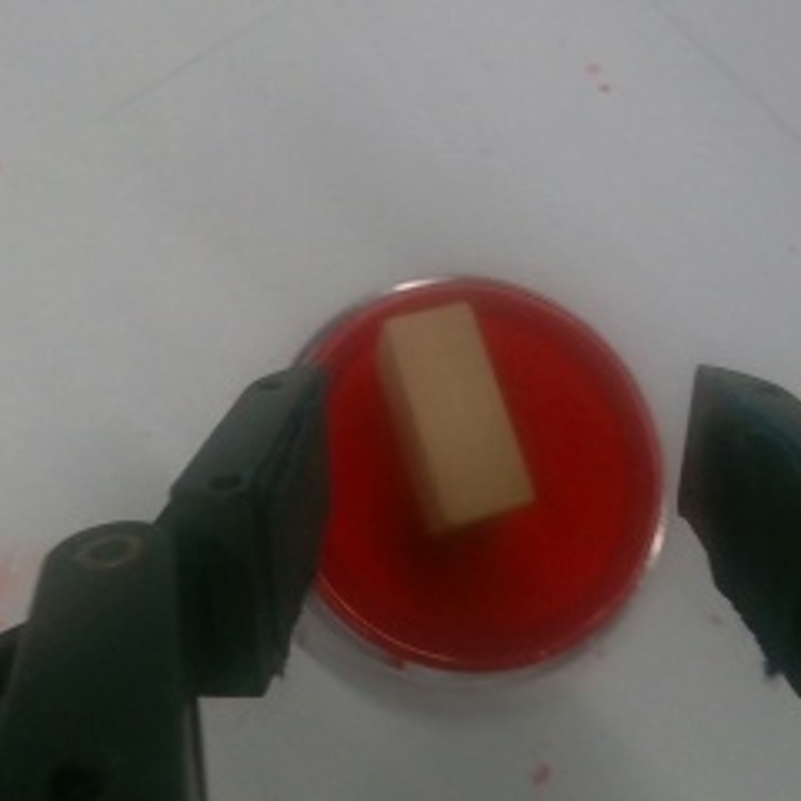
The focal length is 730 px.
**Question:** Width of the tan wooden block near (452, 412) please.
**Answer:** 0.017m.

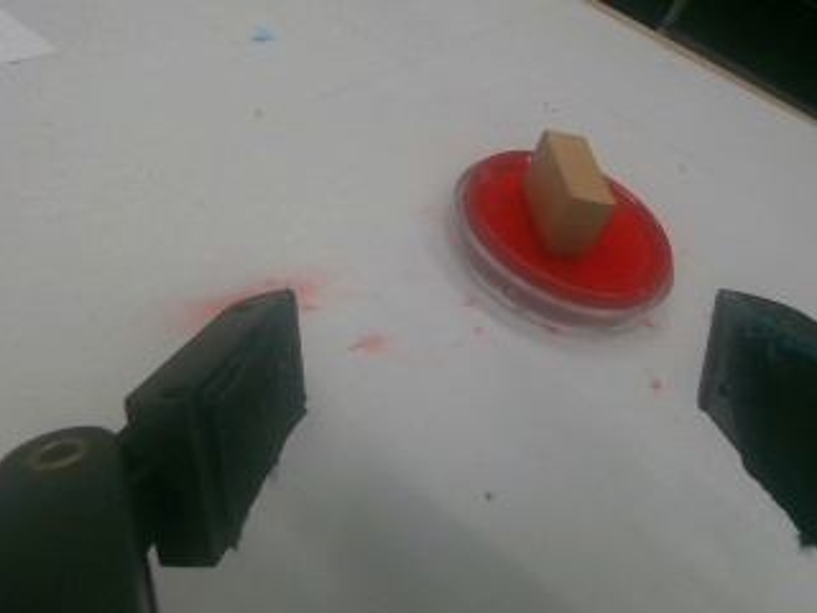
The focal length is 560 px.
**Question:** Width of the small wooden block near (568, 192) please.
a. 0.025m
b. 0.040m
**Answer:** a

